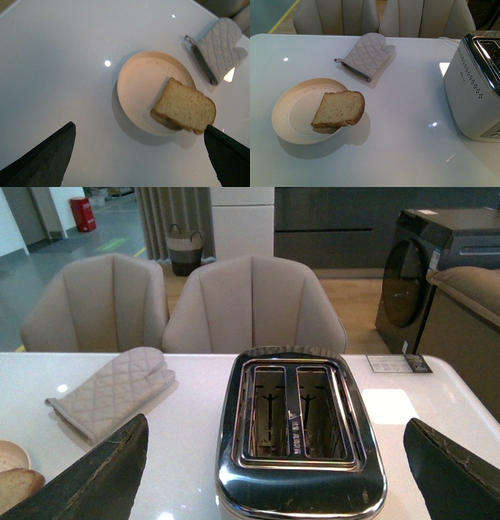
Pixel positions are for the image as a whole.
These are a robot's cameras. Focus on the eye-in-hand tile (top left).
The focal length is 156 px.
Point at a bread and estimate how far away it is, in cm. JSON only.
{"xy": [184, 106], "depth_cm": 36.9}
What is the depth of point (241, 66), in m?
0.534
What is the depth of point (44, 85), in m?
0.342
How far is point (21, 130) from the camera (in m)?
0.307
